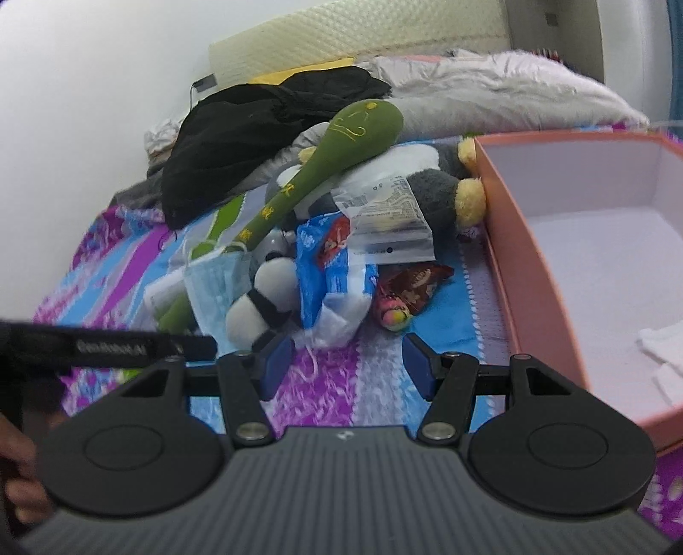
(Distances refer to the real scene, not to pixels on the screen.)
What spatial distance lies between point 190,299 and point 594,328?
42.6 cm

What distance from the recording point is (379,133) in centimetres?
35.9

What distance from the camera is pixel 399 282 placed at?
1.043ft

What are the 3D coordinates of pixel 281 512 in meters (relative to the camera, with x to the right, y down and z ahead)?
(-0.010, 0.037, 0.036)

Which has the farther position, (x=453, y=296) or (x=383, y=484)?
(x=453, y=296)

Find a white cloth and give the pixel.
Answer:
[662, 341]

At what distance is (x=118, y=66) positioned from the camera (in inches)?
48.12

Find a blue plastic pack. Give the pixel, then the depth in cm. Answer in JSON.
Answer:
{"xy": [329, 269], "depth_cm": 29.6}

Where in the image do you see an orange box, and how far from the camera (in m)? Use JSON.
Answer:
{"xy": [512, 256], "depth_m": 0.221}

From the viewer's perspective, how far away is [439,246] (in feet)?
1.201

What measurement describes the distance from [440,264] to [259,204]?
0.373 m

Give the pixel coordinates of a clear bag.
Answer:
[386,222]

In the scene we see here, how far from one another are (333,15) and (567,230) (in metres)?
1.761

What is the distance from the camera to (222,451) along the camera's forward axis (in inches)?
1.90

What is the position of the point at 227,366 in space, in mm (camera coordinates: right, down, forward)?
(-35, 30, 83)

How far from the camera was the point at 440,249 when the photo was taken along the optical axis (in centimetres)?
36.1

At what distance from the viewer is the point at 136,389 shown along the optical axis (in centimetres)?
6.6

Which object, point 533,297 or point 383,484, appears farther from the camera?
point 533,297

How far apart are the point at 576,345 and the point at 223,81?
2119 millimetres

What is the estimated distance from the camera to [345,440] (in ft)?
0.174

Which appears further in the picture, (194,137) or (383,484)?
(194,137)
